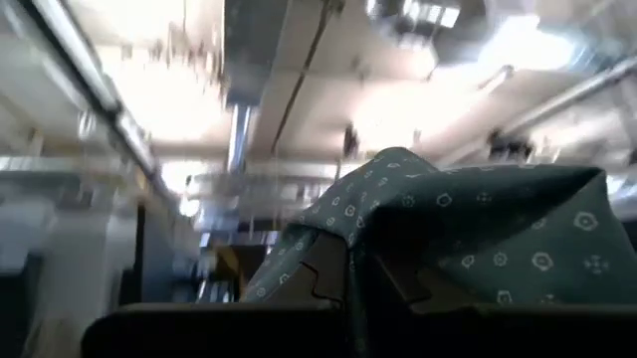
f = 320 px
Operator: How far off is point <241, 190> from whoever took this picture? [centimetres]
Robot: 476.7
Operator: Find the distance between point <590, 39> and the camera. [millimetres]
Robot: 2597
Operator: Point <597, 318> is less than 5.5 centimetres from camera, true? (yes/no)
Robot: yes
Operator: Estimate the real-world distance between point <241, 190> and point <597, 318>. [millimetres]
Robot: 4883
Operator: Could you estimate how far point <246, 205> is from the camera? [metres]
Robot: 4.750
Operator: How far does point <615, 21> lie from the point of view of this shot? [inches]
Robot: 97.2
